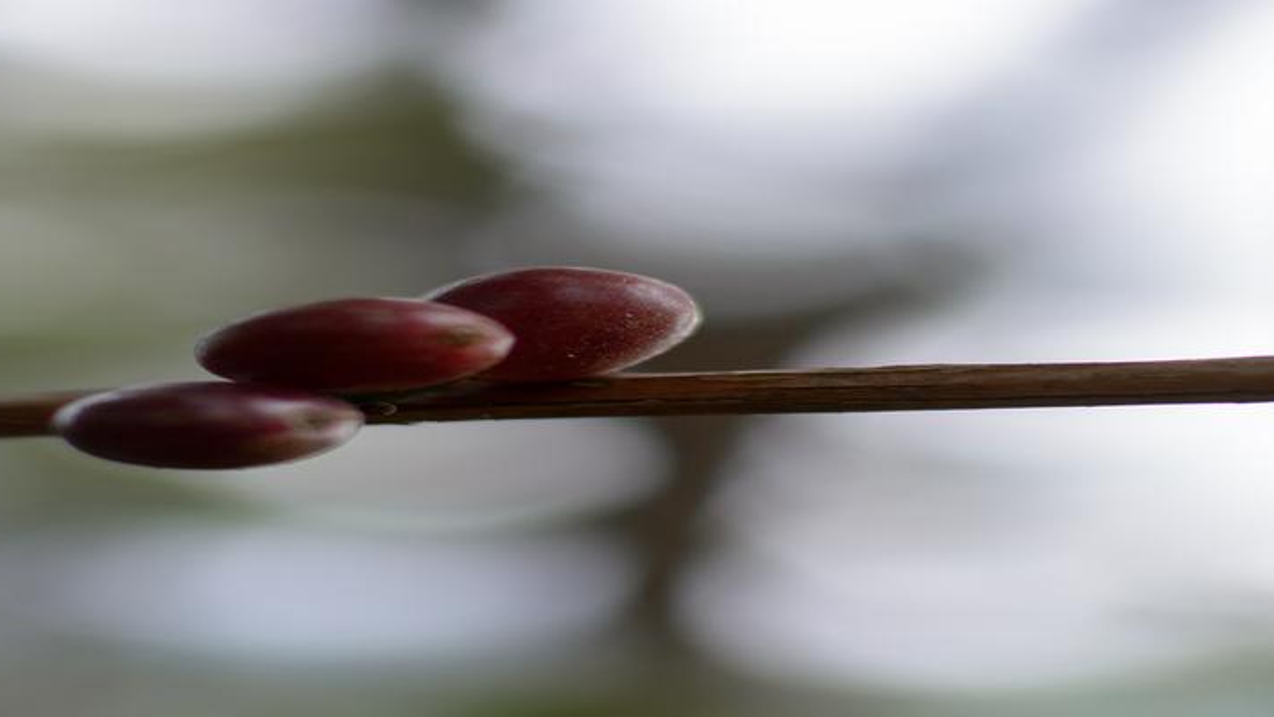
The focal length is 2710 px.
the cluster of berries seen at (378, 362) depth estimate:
0.11 m
